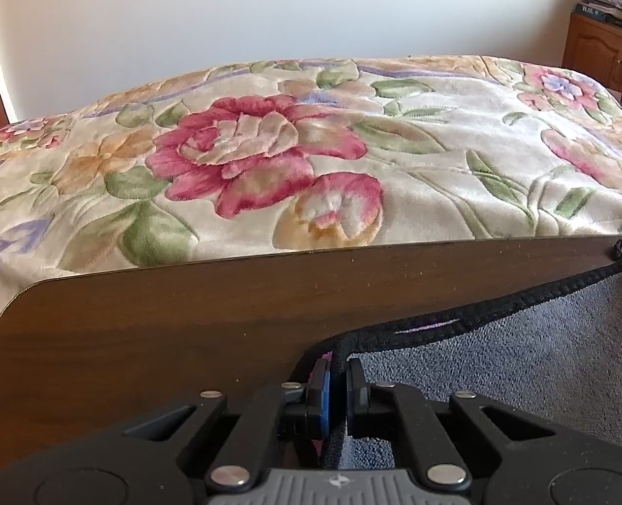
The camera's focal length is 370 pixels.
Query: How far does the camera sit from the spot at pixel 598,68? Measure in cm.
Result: 97.9 centimetres
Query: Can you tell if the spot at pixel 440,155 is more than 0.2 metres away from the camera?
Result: yes
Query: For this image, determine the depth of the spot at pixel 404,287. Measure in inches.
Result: 8.5 inches
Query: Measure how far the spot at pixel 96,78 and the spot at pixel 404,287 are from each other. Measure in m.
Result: 1.482 metres
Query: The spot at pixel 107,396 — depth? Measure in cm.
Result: 16.9 centimetres
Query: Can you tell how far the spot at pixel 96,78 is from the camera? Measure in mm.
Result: 1143 millimetres
